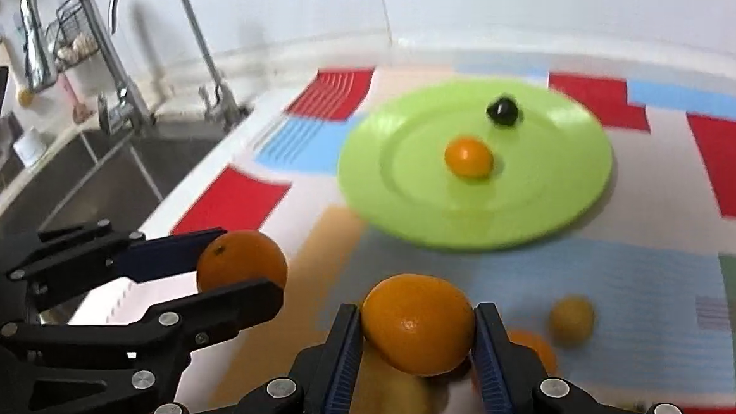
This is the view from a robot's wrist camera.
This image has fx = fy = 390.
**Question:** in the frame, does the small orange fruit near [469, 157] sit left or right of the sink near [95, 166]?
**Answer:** Right.

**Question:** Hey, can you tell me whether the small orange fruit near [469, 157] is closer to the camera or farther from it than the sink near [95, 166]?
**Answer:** Closer.

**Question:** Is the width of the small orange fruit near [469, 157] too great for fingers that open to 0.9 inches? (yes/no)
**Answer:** Yes.

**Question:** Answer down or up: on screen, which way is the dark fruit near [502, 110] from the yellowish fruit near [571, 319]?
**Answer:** Up.

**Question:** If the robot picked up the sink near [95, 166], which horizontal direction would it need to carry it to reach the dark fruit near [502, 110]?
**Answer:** Right.

